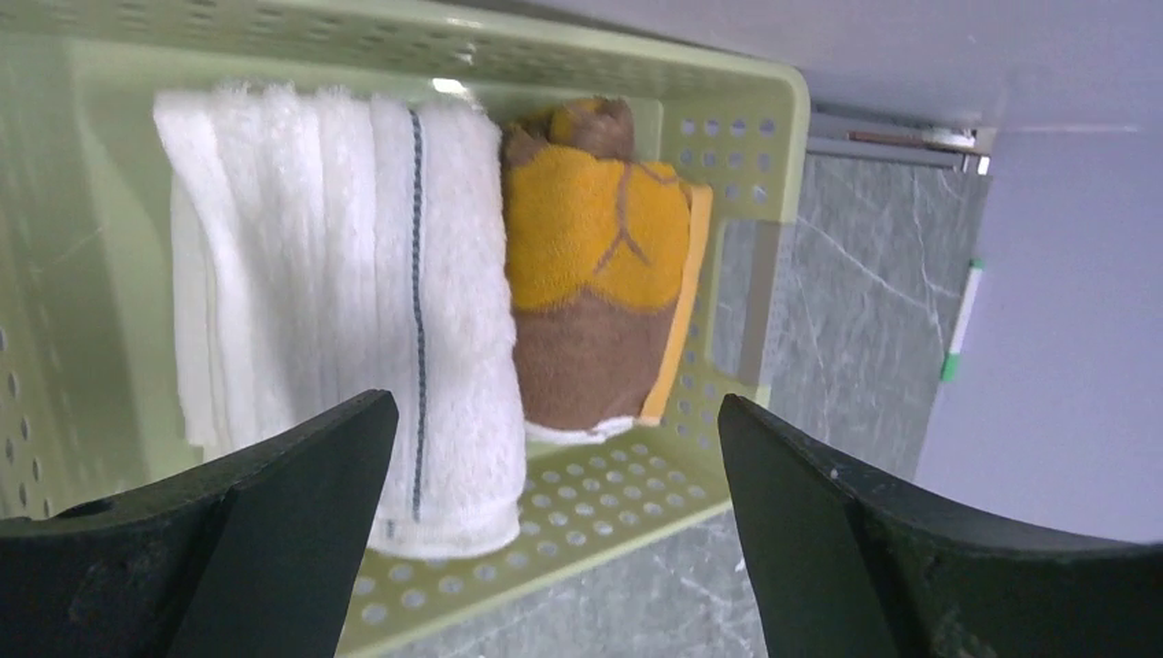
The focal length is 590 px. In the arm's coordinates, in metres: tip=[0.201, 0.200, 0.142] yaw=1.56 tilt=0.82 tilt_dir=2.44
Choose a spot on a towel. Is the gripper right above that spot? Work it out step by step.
Towel: at (604, 263)
Spot straight below the gripper: (453, 337)
Offset right in the image ≈ 0.066 m
Offset up in the image ≈ 0.019 m
Image right, in the arm's axes = (cos(yaw), sin(yaw)) = (cos(1.56), sin(1.56)) = (0.011, 1.000)
Image up, in the arm's axes = (-sin(yaw), cos(yaw)) = (-1.000, 0.011)
Move = offset right × image right + offset up × image up = 0.066 × (0.011, 1.000) + 0.019 × (-1.000, 0.011) = (-0.018, 0.066) m
Goal = tip + move = (0.201, 0.200) + (-0.018, 0.066) = (0.183, 0.266) m
Distance to move = √((-0.018)² + 0.066²) = 0.068 m
Lined up (within 0.02 m)? 0.068 ≥ 0.02, so no
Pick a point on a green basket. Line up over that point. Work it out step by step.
Green basket: at (91, 51)
Spot straight below the gripper: (453, 337)
Offset right in the image ≈ -0.087 m
Offset up in the image ≈ 0.091 m
Image right, in the arm's axes = (cos(yaw), sin(yaw)) = (cos(1.56), sin(1.56)) = (0.011, 1.000)
Image up, in the arm's axes = (-sin(yaw), cos(yaw)) = (-1.000, 0.011)
Move = offset right × image right + offset up × image up = -0.087 × (0.011, 1.000) + 0.091 × (-1.000, 0.011) = (-0.092, -0.086) m
Goal = tip + move = (0.201, 0.200) + (-0.092, -0.086) = (0.109, 0.114) m
Distance to move = √((-0.092)² + (-0.086)²) = 0.126 m
Lined up before the move (within 0.02 m)? 0.126 ≥ 0.02, so no
